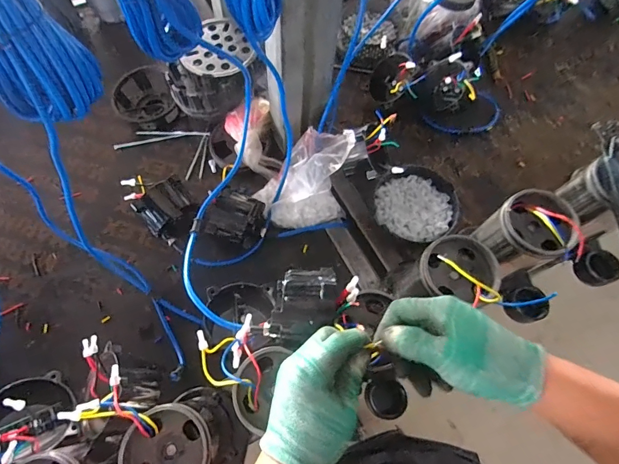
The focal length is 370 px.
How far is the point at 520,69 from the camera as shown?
0.809 metres

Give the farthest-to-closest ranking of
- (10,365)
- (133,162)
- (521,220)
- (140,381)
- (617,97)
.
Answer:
1. (617,97)
2. (133,162)
3. (10,365)
4. (521,220)
5. (140,381)

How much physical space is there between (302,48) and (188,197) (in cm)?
29.6

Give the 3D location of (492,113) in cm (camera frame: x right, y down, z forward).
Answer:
(35.7, -23.3, 75.2)

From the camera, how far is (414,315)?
1.156ft

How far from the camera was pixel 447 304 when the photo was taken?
1.116ft

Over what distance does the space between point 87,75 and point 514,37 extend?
2.768ft

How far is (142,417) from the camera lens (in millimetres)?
378

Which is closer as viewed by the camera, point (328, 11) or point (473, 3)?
point (328, 11)

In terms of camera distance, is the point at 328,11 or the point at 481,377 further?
the point at 328,11

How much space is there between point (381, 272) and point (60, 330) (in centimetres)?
55.3

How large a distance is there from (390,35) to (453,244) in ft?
1.835

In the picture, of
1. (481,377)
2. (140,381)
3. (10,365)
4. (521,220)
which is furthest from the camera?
(10,365)

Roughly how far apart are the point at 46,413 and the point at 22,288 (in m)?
0.250

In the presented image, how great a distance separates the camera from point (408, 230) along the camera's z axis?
0.645 meters

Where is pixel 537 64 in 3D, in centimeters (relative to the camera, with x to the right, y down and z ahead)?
(47.2, -34.8, 80.2)

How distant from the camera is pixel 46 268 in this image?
615 millimetres

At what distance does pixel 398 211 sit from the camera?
66.4 cm

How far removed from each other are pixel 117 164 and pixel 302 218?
14.96 inches

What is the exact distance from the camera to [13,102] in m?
0.315

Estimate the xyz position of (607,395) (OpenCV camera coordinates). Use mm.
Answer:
(223, 123, 293)

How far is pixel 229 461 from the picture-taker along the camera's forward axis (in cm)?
50.2

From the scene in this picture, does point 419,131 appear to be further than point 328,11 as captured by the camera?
Yes
